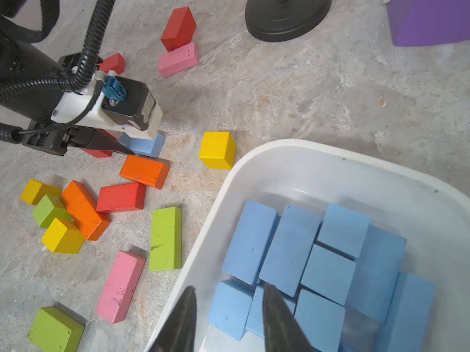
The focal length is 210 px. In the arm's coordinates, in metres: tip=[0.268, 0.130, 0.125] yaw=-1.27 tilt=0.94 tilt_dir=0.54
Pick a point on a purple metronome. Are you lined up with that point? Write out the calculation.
Purple metronome: at (448, 7)
Spot straight below the gripper: (269, 287)
Error right in the picture ≈ 0.185 m
Error up in the picture ≈ 0.221 m
Picture right, in the arm's axes = (cos(yaw), sin(yaw)) = (cos(-1.27), sin(-1.27)) = (0.296, -0.955)
Picture up, in the arm's axes = (-sin(yaw), cos(yaw)) = (0.955, 0.296)
Move = error right · picture right + error up · picture up = 0.185 · (0.296, -0.955) + 0.221 · (0.955, 0.296) = (0.266, -0.111) m
Target = tip + move = (0.268, 0.130) + (0.266, -0.111) = (0.534, 0.019) m
Length of the move = √(0.266² + (-0.111)²) = 0.288 m
Lined up (within 0.02 m)? 0.288 ≥ 0.02, so no
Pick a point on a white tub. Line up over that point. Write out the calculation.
White tub: at (313, 144)
Spot straight below the gripper: (269, 287)
Error right in the picture ≈ 0.050 m
Error up in the picture ≈ 0.092 m
Picture right, in the arm's axes = (cos(yaw), sin(yaw)) = (cos(-1.27), sin(-1.27)) = (0.296, -0.955)
Picture up, in the arm's axes = (-sin(yaw), cos(yaw)) = (0.955, 0.296)
Move = error right · picture right + error up · picture up = 0.050 · (0.296, -0.955) + 0.092 · (0.955, 0.296) = (0.103, -0.021) m
Target = tip + move = (0.268, 0.130) + (0.103, -0.021) = (0.371, 0.109) m
Length of the move = √(0.103² + (-0.021)²) = 0.105 m
Lined up to begin with (within 0.02 m)? 0.105 ≥ 0.02, so no
